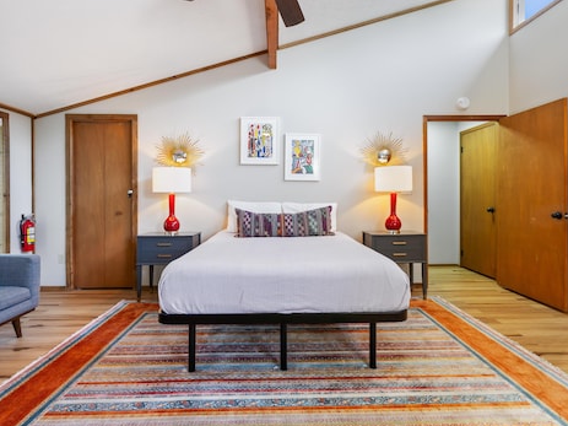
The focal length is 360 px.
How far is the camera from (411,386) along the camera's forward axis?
215 centimetres

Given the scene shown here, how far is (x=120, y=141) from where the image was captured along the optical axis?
4377mm

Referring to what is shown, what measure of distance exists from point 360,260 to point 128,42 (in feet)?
9.13

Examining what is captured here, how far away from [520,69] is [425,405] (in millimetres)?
3999

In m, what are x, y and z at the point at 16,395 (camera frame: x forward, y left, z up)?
(2.06, 1.49, -1.02)

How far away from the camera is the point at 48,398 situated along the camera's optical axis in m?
2.04

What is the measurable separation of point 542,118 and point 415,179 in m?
1.40

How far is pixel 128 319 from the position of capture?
335cm

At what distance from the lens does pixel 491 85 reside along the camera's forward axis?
4.37 meters

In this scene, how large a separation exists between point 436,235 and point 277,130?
3192 millimetres

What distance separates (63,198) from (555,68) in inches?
221

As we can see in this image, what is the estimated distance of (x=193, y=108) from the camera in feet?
14.2

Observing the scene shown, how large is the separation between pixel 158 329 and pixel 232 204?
1597 millimetres

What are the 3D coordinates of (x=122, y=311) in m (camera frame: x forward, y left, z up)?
(3.60, 1.59, -0.96)

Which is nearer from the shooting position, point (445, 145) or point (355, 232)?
point (355, 232)

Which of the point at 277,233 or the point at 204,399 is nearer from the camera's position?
the point at 204,399

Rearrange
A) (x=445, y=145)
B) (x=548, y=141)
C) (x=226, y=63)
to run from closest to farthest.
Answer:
(x=548, y=141), (x=226, y=63), (x=445, y=145)

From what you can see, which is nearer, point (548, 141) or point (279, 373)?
point (279, 373)

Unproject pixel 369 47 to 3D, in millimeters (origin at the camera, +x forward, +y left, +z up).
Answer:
(4343, -1042, 2014)

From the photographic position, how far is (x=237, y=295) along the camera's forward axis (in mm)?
2240

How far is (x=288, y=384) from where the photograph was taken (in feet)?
7.13

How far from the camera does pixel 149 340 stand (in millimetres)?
2856

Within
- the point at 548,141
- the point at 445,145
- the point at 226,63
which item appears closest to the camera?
the point at 548,141
